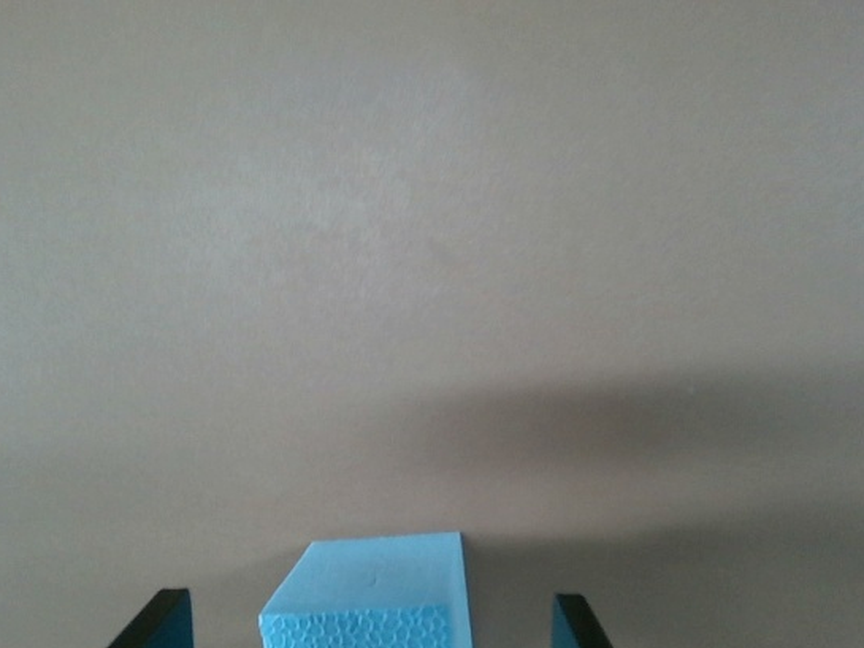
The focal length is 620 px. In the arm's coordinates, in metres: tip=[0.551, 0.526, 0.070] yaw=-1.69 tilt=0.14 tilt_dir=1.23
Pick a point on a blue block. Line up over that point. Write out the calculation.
Blue block: pixel (367, 625)
Where the gripper would land: (413, 521)
Error right in the picture ≈ -0.006 m
Error up in the picture ≈ -0.012 m
Picture right, in the arm's axes = (cos(yaw), sin(yaw)) = (cos(-1.69), sin(-1.69)) = (-0.119, -0.993)
Picture up, in the arm's axes = (-sin(yaw), cos(yaw)) = (0.993, -0.119)
Move = error right × picture right + error up × picture up = -0.006 × (-0.119, -0.993) + (-0.012) × (0.993, -0.119) = (-0.011, 0.007) m
Goal = tip + move = (0.551, 0.526) + (-0.011, 0.007) = (0.540, 0.533) m
Length of the move = √((-0.011)² + 0.007²) = 0.013 m
Lined up before moving (within 0.02 m)? 0.013 < 0.02, so yes
